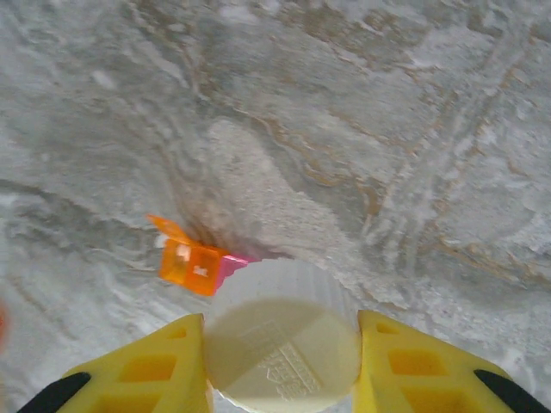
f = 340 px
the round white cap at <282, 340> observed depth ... 78 mm
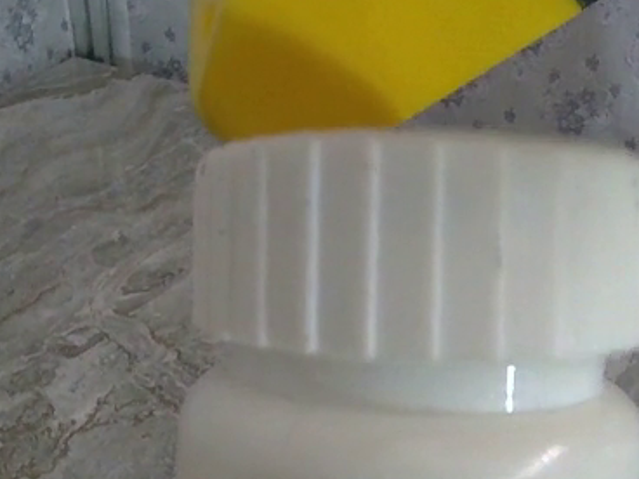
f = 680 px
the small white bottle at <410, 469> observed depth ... 44 mm
